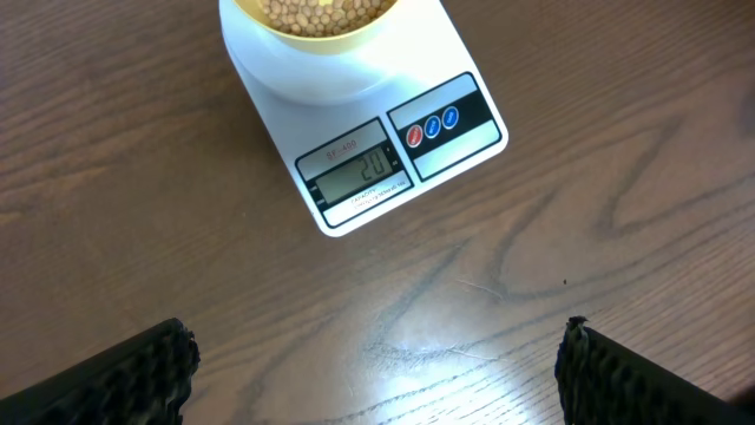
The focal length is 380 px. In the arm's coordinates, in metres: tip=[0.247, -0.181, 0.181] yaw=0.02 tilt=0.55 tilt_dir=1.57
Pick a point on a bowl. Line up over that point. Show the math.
Bowl: pixel (316, 25)
Where the gripper would land: (375, 282)
Error right in the image ≈ -0.040 m
Error up in the image ≈ 0.163 m
Image right, in the arm's axes = (cos(yaw), sin(yaw)) = (cos(0.02), sin(0.02)) = (1.000, 0.020)
Image up, in the arm's axes = (-sin(yaw), cos(yaw)) = (-0.020, 1.000)
Move = error right · image right + error up · image up = -0.040 · (1.000, 0.020) + 0.163 · (-0.020, 1.000) = (-0.043, 0.162) m
New position = tip + move = (0.247, -0.181) + (-0.043, 0.162) = (0.204, -0.019) m
Length of the move = √((-0.043)² + 0.162²) = 0.168 m
Already lined up (within 0.02 m)? 0.168 ≥ 0.02, so no
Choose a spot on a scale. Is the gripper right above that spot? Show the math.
Scale: pixel (355, 131)
Where the gripper would land: (375, 282)
Error right in the image ≈ -0.016 m
Error up in the image ≈ 0.105 m
Image right, in the arm's axes = (cos(yaw), sin(yaw)) = (cos(0.02), sin(0.02)) = (1.000, 0.020)
Image up, in the arm's axes = (-sin(yaw), cos(yaw)) = (-0.020, 1.000)
Move = error right · image right + error up · image up = -0.016 · (1.000, 0.020) + 0.105 · (-0.020, 1.000) = (-0.018, 0.105) m
New position = tip + move = (0.247, -0.181) + (-0.018, 0.105) = (0.229, -0.076) m
Length of the move = √((-0.018)² + 0.105²) = 0.107 m
Lined up (within 0.02 m)? 0.107 ≥ 0.02, so no
